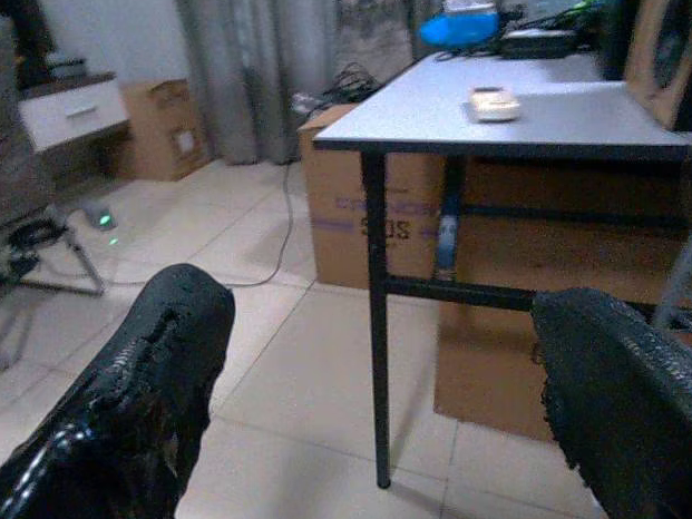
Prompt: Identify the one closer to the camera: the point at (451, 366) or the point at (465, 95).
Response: point at (465, 95)

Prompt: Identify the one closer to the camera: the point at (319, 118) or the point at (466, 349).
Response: point at (466, 349)

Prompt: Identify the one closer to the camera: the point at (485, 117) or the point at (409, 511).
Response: point at (485, 117)

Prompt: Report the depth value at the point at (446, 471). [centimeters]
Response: 88.4

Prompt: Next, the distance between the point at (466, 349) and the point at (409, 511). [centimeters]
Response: 31.5

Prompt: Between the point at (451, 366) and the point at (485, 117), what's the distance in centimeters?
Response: 54.7

